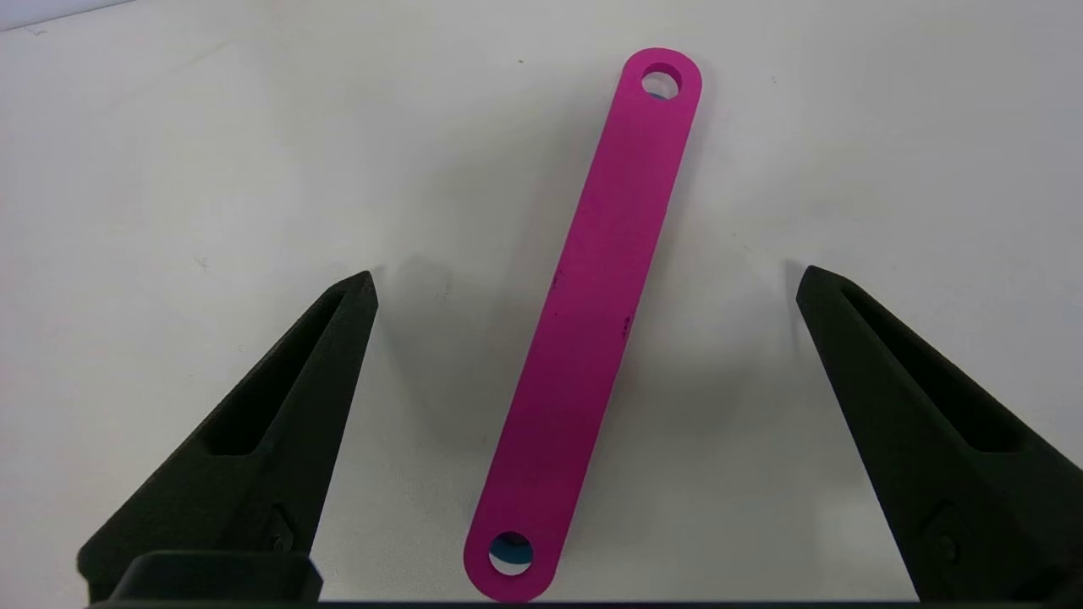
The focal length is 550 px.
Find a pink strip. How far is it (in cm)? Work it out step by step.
Location: (599, 277)
Endpoints: (541, 312), (626, 338)
Size in the image = sqrt((626 - 541)^2 + (338 - 312)^2) = 89 px
Real size ≈ 1.9 cm
Distance = focal length * real size / size in the image = 550 * 1.9 / 89 = 11.7 cm
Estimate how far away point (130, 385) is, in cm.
13.5
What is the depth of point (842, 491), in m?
0.129
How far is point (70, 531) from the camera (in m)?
0.128
